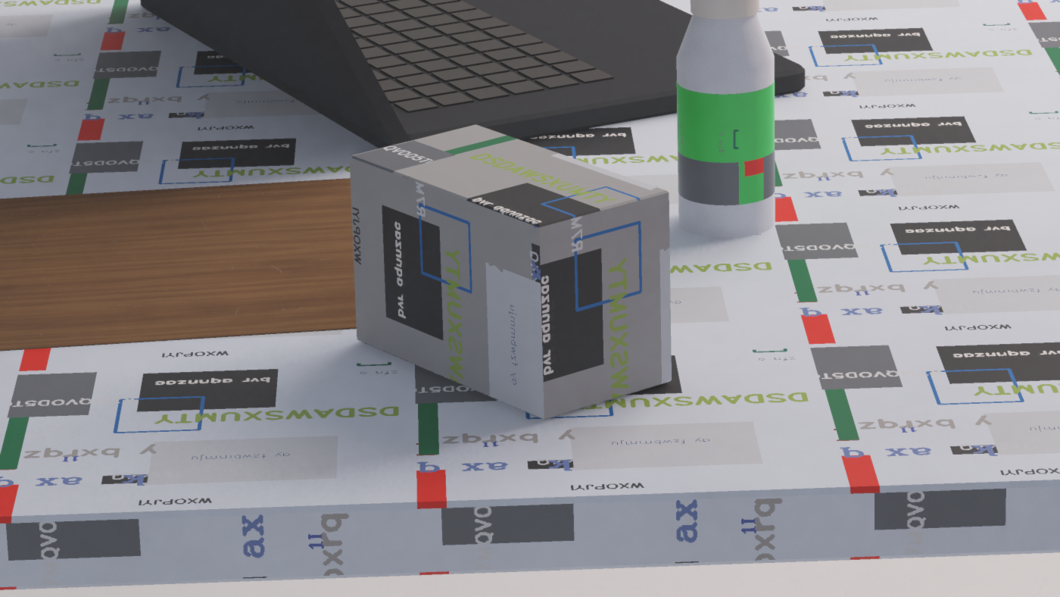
1. Where along the depth axis is the bottle at (725, 122), counting from the camera? Use metres.
around 1.75 m
2. Determine the distance from the laptop at (457, 60) to the box at (512, 269). Use metres.
around 0.46 m
3. i need the depth for the laptop at (457, 60)
Use metres.
around 2.01 m
4. How far off is the box at (512, 269) from whoever took this picture? Use metres.
around 1.56 m
5. Say whether the spot at (801, 133) is located less than 1.1 m from the camera that shot this. Yes or no?
no
